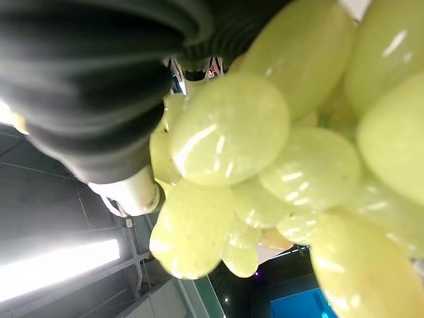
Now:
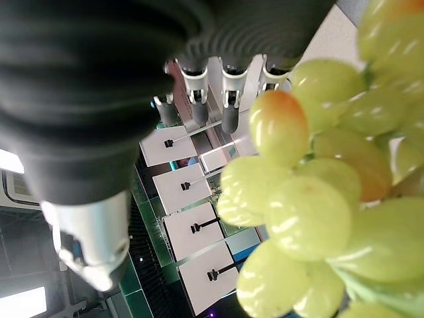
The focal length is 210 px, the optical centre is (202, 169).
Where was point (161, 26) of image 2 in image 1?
on the gripper
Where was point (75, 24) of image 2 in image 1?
on the gripper
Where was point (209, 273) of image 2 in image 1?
hidden
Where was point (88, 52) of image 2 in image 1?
on the gripper
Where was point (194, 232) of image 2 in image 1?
hidden
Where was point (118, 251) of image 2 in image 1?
moved
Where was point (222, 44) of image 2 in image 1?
on the gripper
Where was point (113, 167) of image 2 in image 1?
on the gripper
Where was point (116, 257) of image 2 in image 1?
moved
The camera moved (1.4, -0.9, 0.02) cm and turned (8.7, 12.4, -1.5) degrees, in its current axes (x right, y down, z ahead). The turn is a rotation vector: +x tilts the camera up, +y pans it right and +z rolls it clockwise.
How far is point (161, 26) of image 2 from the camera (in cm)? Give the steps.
Same point in image 1: it moves with the camera, so can't triangulate
Depth ~ 5.1 cm
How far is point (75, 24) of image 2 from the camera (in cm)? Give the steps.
Same point in image 1: it moves with the camera, so can't triangulate
Depth ~ 4.1 cm
